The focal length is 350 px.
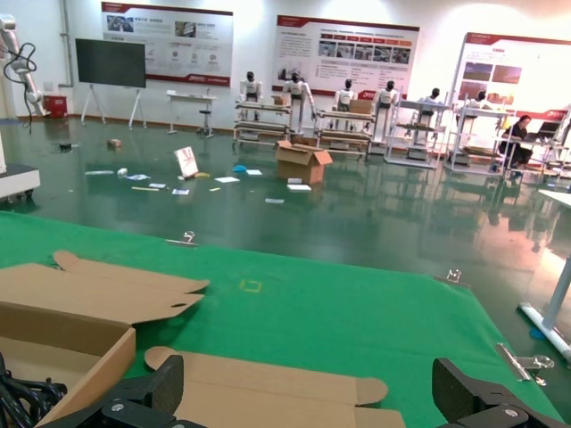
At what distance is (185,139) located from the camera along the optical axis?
6168 mm

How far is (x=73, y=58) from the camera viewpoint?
595.4 cm

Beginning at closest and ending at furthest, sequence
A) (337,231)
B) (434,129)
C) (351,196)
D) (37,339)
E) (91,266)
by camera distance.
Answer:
(37,339)
(91,266)
(337,231)
(351,196)
(434,129)

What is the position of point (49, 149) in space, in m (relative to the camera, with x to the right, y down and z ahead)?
(-3.358, -0.948, 4.883)

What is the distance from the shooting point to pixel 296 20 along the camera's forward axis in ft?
18.706

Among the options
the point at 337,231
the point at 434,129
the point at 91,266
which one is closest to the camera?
the point at 91,266

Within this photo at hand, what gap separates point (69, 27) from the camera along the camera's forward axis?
583.1 cm

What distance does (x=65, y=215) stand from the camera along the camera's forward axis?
286.6cm

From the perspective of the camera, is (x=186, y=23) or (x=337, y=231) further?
(x=186, y=23)

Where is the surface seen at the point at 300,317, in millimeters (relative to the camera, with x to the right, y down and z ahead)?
(21, 169, 583)

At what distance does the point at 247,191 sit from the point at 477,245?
2396 millimetres

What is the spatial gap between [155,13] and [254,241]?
4970mm

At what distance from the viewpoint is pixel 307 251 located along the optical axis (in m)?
2.730

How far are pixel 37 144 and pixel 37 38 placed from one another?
202.2 centimetres

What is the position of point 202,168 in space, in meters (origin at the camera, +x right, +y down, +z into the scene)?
(-1.088, -0.612, 4.508)

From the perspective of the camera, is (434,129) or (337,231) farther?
(434,129)

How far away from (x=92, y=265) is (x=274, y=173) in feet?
13.446

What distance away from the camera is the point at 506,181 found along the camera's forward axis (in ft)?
17.911

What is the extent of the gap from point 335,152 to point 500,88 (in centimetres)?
273.6

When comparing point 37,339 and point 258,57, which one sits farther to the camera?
point 258,57

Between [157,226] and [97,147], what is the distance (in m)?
3.081

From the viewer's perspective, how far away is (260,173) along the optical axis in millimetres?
4675

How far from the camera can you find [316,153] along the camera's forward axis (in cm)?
429.7
